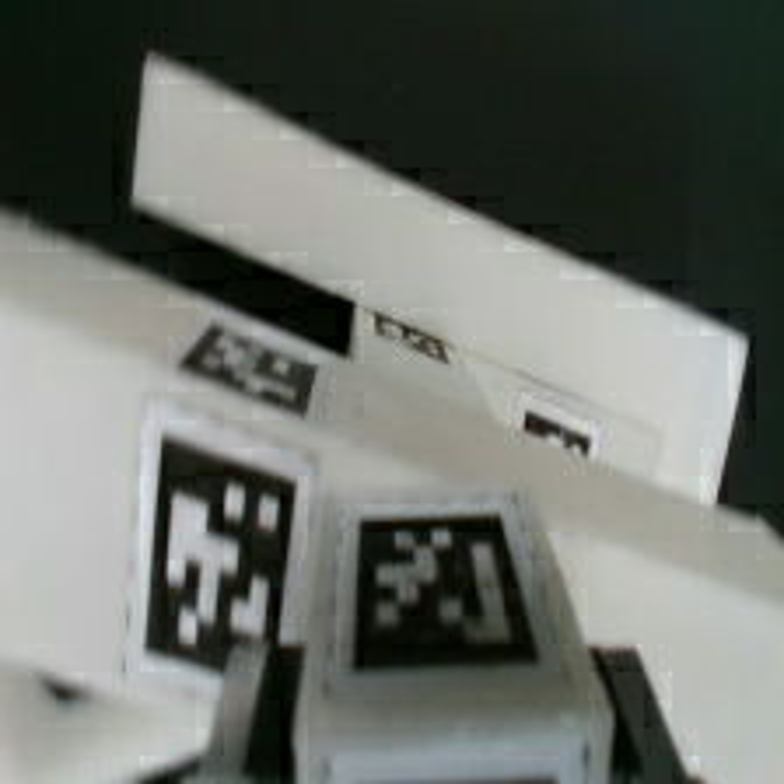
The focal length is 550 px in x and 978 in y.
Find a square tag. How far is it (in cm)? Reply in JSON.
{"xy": [222, 551], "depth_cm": 9.1}
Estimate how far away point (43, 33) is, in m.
0.164
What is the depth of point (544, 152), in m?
0.178
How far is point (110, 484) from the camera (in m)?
0.088
